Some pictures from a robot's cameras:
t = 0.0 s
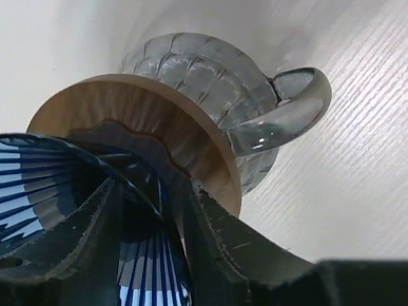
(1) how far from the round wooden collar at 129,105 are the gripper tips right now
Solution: 1.2 inches
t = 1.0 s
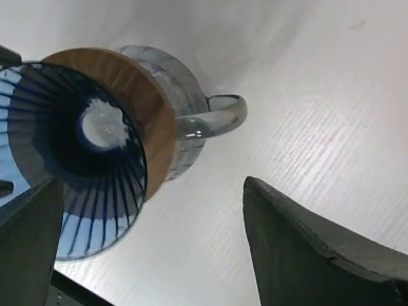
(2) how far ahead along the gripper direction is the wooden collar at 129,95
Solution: 3.0 inches
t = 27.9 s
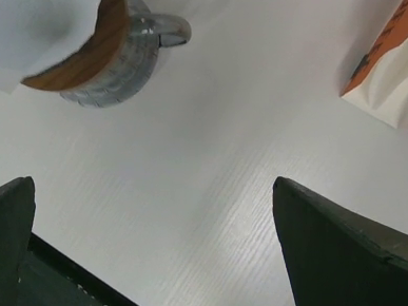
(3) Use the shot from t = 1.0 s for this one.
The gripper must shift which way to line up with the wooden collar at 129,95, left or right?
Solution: Left
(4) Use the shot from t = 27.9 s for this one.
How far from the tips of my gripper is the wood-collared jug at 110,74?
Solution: 6.4 inches
